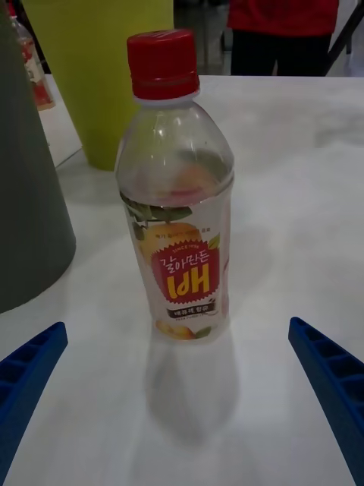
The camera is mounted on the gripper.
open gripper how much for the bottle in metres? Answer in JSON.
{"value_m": 0.061}
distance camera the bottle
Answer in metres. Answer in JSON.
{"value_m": 0.146}
